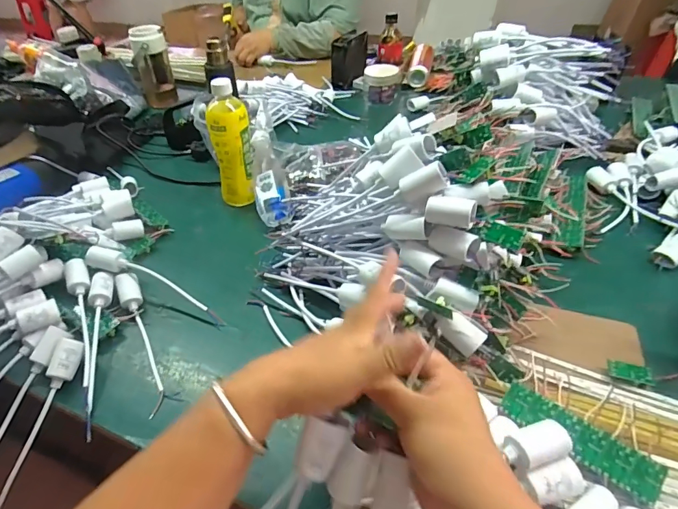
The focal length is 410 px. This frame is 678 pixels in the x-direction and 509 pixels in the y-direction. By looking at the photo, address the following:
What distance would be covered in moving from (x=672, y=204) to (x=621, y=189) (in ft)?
0.263

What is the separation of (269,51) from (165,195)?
0.728 metres

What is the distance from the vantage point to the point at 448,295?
42.8 centimetres

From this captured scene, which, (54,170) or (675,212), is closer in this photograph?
(675,212)

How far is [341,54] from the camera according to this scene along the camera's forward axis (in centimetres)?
102.5

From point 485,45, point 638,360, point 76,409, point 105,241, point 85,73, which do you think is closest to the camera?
point 76,409

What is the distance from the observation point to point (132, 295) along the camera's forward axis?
52.6 cm

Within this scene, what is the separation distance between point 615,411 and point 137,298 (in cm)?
54.3

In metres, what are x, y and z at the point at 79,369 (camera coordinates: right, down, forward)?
(-0.304, 0.134, 0.449)

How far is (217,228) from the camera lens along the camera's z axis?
2.199 feet

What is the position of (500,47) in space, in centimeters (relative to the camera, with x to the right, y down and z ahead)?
(26.7, -34.9, 72.6)

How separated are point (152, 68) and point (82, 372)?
0.845m

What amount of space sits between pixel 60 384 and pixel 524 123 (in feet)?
2.588

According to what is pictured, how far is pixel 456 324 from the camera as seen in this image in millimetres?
421

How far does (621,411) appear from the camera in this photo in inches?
16.00

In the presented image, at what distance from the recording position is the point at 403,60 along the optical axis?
3.614ft

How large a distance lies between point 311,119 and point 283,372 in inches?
30.98

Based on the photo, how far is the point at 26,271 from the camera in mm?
494

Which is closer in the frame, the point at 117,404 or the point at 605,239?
the point at 117,404

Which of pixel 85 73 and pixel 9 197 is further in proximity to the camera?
pixel 85 73

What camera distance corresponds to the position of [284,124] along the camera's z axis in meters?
0.926

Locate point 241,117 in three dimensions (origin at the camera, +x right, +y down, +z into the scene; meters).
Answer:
(-0.153, -0.212, 0.620)

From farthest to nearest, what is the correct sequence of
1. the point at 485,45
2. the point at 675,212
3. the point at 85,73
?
the point at 85,73 > the point at 485,45 > the point at 675,212
